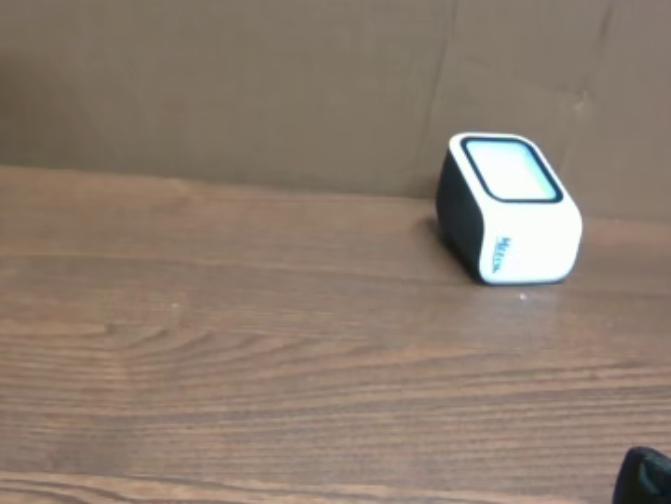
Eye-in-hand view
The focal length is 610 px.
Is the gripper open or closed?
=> I can't tell, because only a small dark piece shows at the bottom right corner.
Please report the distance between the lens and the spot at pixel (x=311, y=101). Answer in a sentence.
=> The spot at pixel (x=311, y=101) lies at roughly 0.591 metres from the camera.
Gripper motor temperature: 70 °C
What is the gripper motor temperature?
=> 70 °C
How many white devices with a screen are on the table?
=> There is one.
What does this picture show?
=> A small white and black device with a square screen-like panel sits on a brown wood-grain surface in front of a plain brown backdrop, with a dark object just in view at the bottom right corner.
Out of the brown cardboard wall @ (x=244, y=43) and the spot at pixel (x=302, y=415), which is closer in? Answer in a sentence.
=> The brown cardboard wall @ (x=244, y=43) and the spot at pixel (x=302, y=415) differ in depth, and the closer of them is the spot at pixel (x=302, y=415).
